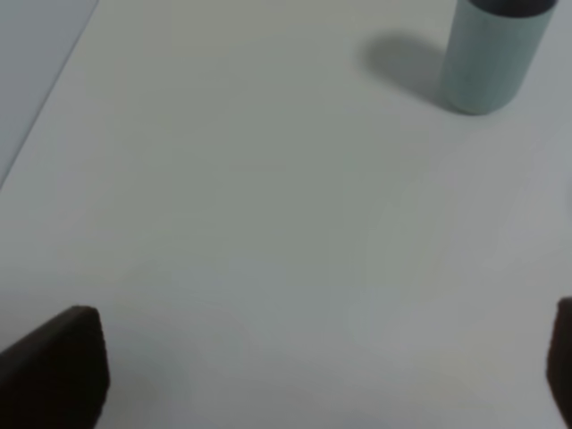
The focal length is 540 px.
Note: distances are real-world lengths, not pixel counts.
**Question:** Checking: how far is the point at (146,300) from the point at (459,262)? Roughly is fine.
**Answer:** The direct distance between the point at (146,300) and the point at (459,262) works out to 0.20 m.

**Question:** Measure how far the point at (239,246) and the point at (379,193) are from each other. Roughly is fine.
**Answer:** Measured point to point, the point at (239,246) and the point at (379,193) are 0.11 m apart.

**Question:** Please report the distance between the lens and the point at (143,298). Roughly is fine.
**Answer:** The distance from the camera to the point at (143,298) comes out to 0.35 m.

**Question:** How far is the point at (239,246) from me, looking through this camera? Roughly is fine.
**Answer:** The distance from the camera to the point at (239,246) comes out to 0.37 m.

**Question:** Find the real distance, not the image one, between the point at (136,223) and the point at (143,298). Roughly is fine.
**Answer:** The vector from the point at (136,223) to the point at (143,298) has a length of 0.06 m.

